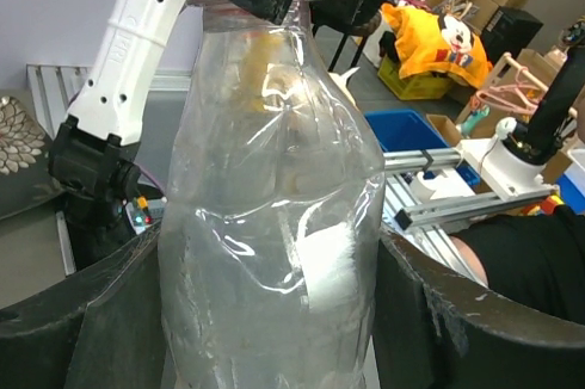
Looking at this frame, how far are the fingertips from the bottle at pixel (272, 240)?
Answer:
Approximately 0.049 m.
